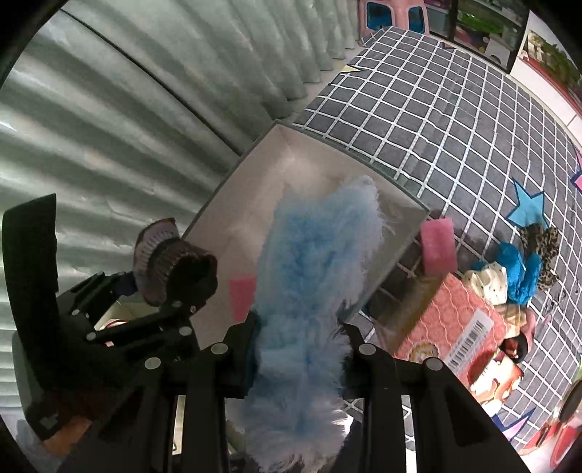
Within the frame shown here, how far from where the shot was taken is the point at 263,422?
2.79 inches

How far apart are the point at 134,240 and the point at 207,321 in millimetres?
644

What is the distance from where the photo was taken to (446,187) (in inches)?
9.95

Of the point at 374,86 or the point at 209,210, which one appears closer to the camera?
the point at 209,210

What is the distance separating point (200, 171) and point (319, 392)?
0.88 m

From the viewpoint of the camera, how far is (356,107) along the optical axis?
1.007ft

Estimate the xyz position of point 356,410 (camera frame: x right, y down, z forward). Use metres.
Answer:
(0.086, 0.221, 0.239)

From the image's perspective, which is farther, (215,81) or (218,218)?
(215,81)

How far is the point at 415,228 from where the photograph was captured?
0.19 metres

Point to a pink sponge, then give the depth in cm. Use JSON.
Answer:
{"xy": [438, 247], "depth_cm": 23.2}

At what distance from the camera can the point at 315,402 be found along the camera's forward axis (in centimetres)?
7.3

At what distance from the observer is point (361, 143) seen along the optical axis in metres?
0.30

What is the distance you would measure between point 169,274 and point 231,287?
0.558 feet

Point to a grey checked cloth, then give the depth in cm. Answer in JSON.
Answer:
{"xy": [454, 120], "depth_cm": 25.4}

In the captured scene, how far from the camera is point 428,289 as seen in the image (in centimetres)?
14.4

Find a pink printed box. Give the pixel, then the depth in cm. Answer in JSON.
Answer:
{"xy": [465, 323], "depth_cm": 11.1}

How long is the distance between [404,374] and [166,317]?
0.12m

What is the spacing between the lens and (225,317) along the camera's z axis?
0.31m

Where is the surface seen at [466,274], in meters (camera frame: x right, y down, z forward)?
(0.186, 0.028, 0.187)

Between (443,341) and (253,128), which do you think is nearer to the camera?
(443,341)
